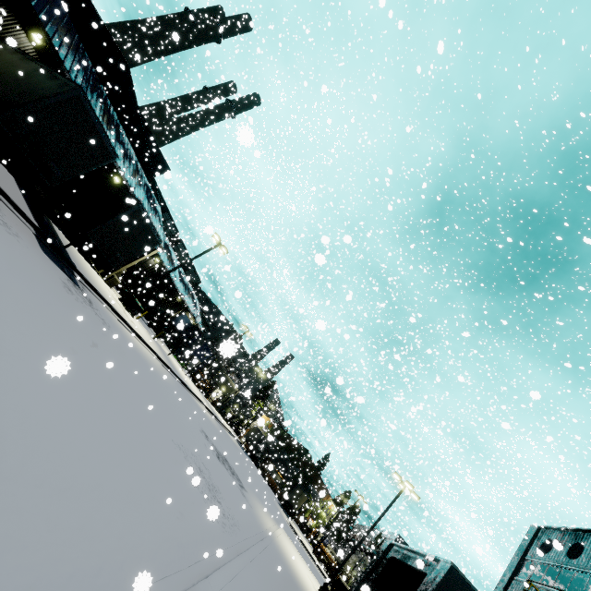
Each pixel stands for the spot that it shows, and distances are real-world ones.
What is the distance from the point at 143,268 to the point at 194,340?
14533 mm

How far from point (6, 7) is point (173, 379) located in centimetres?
2659

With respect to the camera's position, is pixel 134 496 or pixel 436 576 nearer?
pixel 134 496

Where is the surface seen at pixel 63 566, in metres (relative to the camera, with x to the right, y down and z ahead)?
(-2.80, 3.27, 3.56)

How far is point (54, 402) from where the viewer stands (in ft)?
19.0

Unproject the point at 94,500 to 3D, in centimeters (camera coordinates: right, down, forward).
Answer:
(-336, 344, 494)

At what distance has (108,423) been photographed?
7.47 meters

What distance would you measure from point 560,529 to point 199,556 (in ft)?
85.0

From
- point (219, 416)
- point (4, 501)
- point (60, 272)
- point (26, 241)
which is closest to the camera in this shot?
point (4, 501)

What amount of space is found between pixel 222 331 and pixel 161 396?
35817 mm

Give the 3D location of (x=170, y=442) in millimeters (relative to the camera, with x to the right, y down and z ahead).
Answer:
(-4936, 5810, 11656)

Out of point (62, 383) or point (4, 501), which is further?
point (62, 383)

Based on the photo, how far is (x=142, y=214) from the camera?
48.2 ft

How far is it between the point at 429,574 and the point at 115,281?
28.5 meters

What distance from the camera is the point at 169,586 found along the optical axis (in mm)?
5164

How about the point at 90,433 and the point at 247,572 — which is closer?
the point at 90,433

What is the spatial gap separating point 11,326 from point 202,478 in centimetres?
992

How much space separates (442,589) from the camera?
8.70 metres

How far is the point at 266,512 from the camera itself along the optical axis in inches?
997

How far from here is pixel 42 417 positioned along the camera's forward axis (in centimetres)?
512

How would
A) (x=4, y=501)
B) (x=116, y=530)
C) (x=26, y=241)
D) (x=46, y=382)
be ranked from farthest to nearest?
1. (x=26, y=241)
2. (x=46, y=382)
3. (x=116, y=530)
4. (x=4, y=501)

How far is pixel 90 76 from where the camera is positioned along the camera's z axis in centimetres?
2028

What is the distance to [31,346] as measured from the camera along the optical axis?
6.40 meters
